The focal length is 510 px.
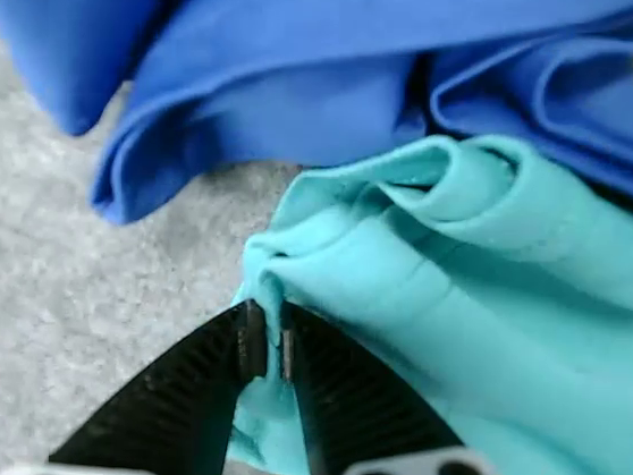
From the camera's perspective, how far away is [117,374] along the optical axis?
135 mm

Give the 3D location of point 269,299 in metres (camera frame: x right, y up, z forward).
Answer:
(-0.011, -0.015, 0.123)

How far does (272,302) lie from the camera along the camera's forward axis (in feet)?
0.404

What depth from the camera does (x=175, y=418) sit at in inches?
3.49

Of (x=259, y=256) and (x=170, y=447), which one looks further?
(x=259, y=256)

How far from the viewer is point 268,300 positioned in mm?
123

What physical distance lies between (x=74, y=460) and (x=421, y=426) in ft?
0.185

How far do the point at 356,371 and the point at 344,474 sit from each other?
0.083ft

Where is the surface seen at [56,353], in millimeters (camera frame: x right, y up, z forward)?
(-68, -30, 132)

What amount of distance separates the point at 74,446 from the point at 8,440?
3.10 inches

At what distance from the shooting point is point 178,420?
0.088 m

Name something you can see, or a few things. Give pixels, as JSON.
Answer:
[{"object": "crumpled blue shirt", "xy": [314, 68]}, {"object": "teal shirt", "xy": [484, 295]}]

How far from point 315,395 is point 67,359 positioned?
7.5 centimetres

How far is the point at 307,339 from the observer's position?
0.112 metres

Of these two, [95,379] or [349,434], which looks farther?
[95,379]

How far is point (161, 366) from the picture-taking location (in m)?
0.100

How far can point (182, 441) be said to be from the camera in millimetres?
84
